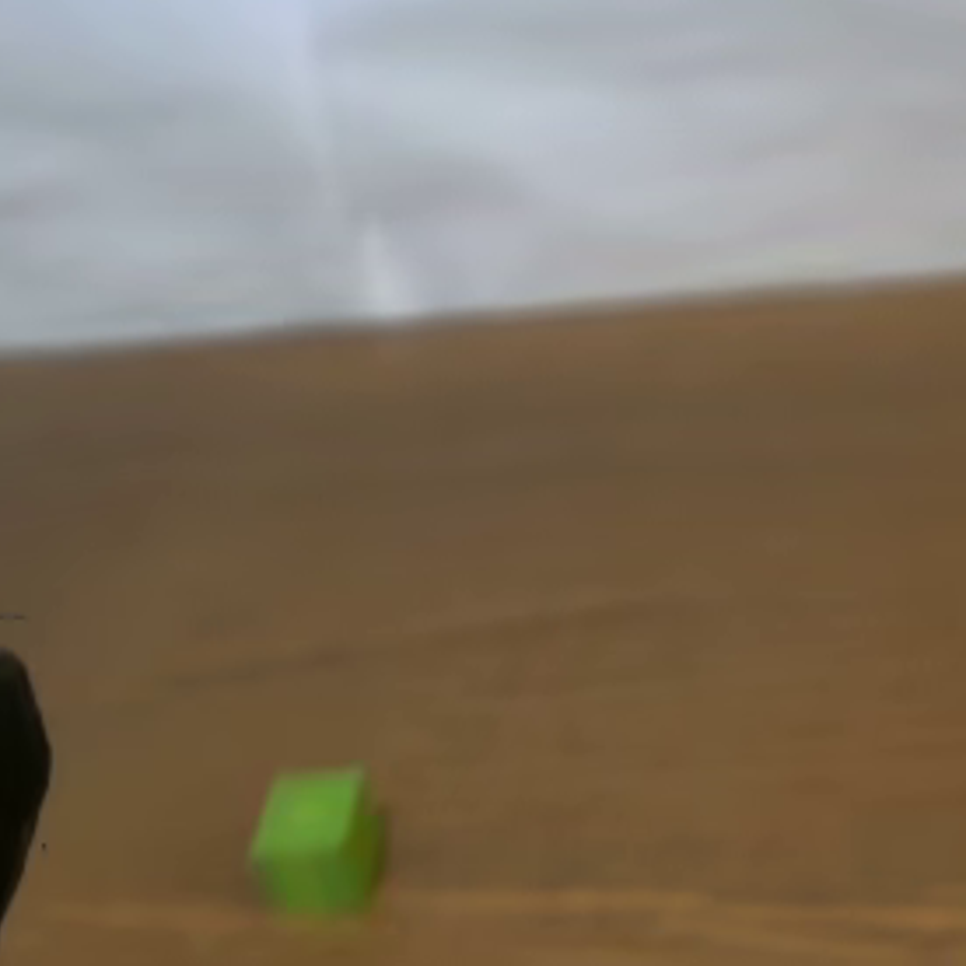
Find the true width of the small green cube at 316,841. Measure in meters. Close to 0.036 meters.
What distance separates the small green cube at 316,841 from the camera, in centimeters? Roughly 32.0 centimeters.
